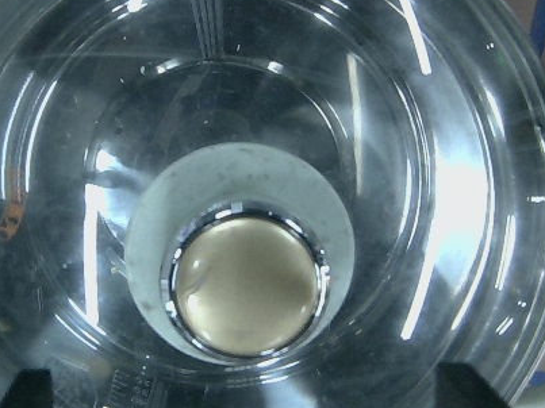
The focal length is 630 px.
What about the lid, within 13 cm of the jaw tips? (yes/no) Answer: yes
